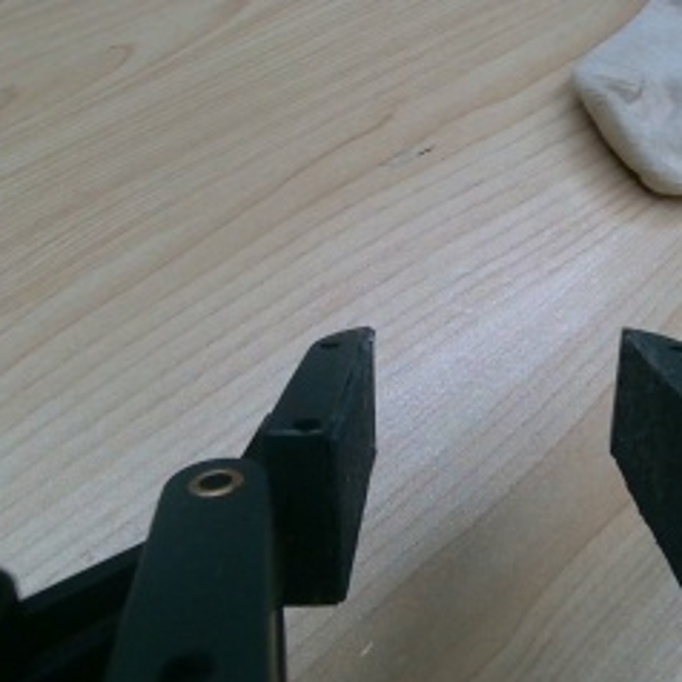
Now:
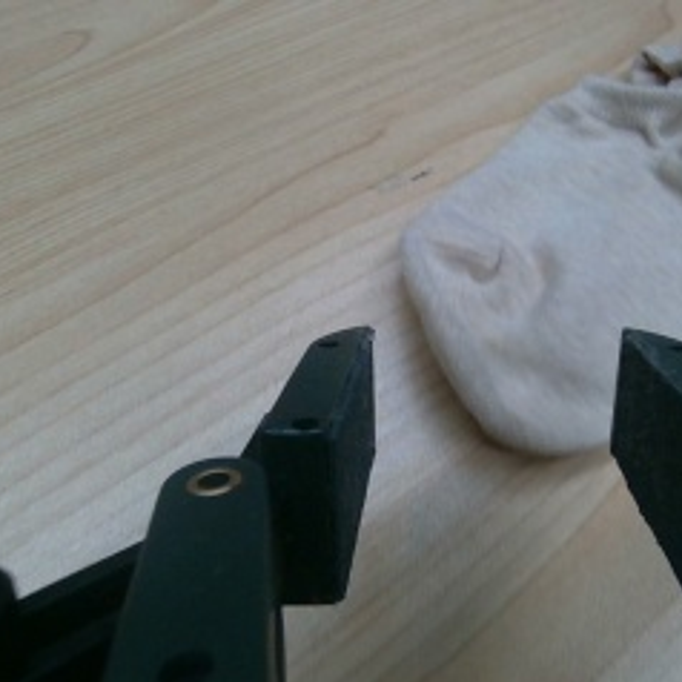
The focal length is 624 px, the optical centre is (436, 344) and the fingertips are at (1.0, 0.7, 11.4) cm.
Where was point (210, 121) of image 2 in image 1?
[241, 115]
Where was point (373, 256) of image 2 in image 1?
[388, 221]
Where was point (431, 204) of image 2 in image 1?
[437, 176]
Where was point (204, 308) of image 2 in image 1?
[247, 270]
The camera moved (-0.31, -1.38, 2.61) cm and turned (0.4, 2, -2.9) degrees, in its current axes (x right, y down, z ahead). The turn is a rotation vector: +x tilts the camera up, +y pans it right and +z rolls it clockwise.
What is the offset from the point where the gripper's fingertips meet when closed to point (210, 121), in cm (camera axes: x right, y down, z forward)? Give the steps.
Match in image 1: (241, 115)
Lens distortion: small
Without the rotation = (241, 115) rotated by (-0.4, -2, 2.9) degrees = (229, 107)
Disparity in x = 229 - 210 = 19 px
Pixels from centre = 229 - 436 = -207 px
Depth = (focal length × move right - pixels from centre × move ahead) / disparity = (624 × (-0.31) - (-207) × 2.61) / 19 = (-193.44 - (-540.27)) / 19 = 346.83 / 19 = 18.3 cm
Right of the camera = (x - centre x) × depth / focal length = (210 - 436) × 18.3 / 624 = -6.6 cm
Down from the camera = (y - centre y) × depth / focal length = (121 - 344) × 18.3 / 624 = -6.5 cm
Offset = (right, down, depth) - fingertips = (-6.6, -6.5, 18.3) - (1.0, 0.7, 11.4) = (-7.6, -7.2, 6.9) cm
Would the fingertips close on that exact spot? no
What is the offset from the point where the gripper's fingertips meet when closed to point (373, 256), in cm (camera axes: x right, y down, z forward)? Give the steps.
Match in image 1: (388, 221)
Lens distortion: small
Without the rotation = (388, 221) rotated by (-0.4, -2, 2.9) degrees = (372, 222)
Disparity in y = 222 - 256 = -34 px
Pixels from centre = 222 - 344 = -122 px
Depth = (focal length × move down - pixels from centre × move ahead) / disparity = (624 × (-1.38) - (-122) × 2.61) / (-34) = (-861.12 - (-318.42)) / (-34) = -542.7 / (-34) = 16.0 cm
Right of the camera = (x - centre x) × depth / focal length = (373 - 436) × 16.0 / 624 = -1.6 cm
Down from the camera = (y - centre y) × depth / focal length = (256 - 344) × 16.0 / 624 = -2.3 cm
Offset = (right, down, depth) - fingertips = (-1.6, -2.3, 16.0) - (1.0, 0.7, 11.4) = (-2.6, -3.0, 4.6) cm
Would the fingertips close on that exact spot? no
